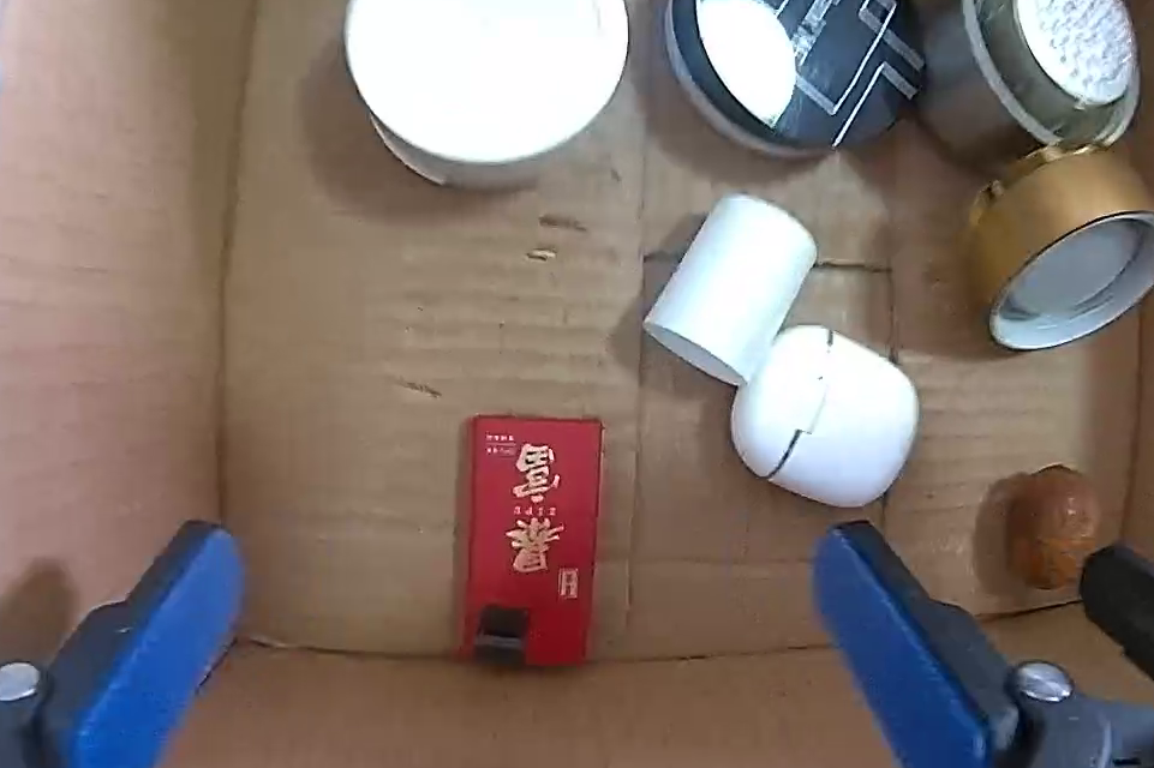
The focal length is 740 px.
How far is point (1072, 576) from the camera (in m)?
0.17
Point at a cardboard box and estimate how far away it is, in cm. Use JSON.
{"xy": [221, 309], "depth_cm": 19.5}
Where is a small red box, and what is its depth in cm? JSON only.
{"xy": [534, 472], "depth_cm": 18.7}
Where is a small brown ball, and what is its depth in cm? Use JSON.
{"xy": [1056, 509], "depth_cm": 17.6}
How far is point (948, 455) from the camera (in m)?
0.20
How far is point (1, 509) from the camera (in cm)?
9.8
